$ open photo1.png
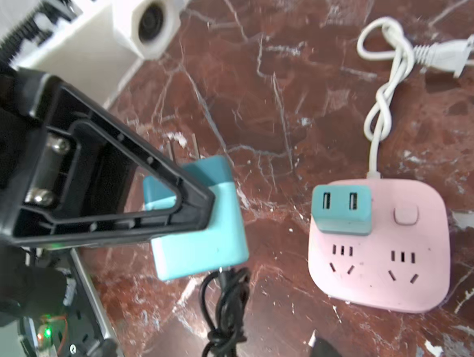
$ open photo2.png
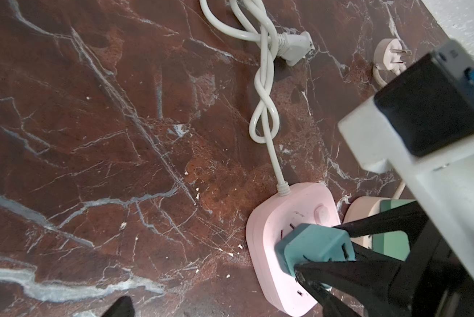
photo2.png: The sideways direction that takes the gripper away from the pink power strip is left.
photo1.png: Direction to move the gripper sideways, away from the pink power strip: left.
